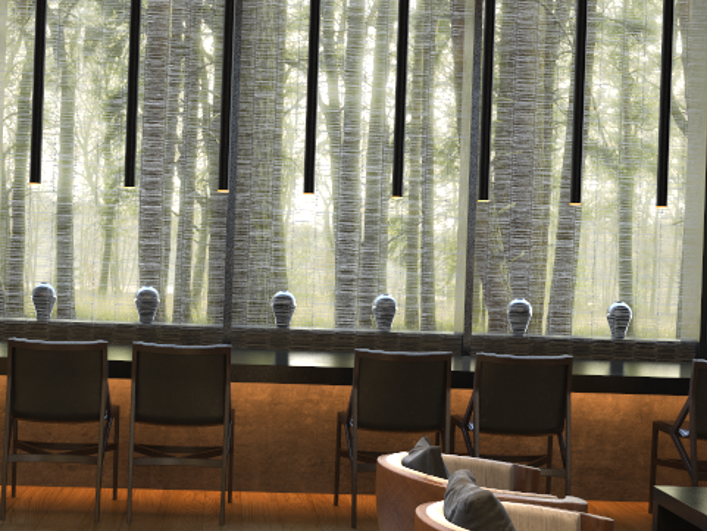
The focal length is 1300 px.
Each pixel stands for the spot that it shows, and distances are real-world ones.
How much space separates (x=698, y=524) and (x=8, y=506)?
3.48m

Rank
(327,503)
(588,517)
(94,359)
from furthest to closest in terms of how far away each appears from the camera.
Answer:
(327,503), (94,359), (588,517)

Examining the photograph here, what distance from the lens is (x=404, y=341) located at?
8199 mm

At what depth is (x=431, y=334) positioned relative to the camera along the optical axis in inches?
323

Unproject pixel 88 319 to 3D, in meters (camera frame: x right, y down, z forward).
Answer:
(-1.64, 0.34, 8.00)

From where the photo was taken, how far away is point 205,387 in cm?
607

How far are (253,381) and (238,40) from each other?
249cm

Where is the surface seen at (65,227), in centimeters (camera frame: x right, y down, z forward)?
(-463, -61, 2070)

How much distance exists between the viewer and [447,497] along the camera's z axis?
3.44 metres

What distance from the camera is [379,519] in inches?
165

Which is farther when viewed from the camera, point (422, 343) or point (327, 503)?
point (422, 343)

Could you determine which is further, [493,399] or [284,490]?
[284,490]

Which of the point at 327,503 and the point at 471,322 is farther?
the point at 471,322

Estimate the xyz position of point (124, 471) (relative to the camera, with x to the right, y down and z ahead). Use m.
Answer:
(-1.20, 1.08, 6.78)

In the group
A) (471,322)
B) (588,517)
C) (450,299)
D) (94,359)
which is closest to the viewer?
(588,517)

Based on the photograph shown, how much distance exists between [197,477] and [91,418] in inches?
37.2

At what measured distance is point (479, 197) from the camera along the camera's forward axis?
6975 mm

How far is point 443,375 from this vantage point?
20.3 ft

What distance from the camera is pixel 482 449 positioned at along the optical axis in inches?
274

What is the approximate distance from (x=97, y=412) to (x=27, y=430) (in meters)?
0.86

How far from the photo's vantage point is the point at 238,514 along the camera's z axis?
20.5ft

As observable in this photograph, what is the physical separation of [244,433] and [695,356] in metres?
3.15

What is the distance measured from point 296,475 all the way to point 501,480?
8.20ft
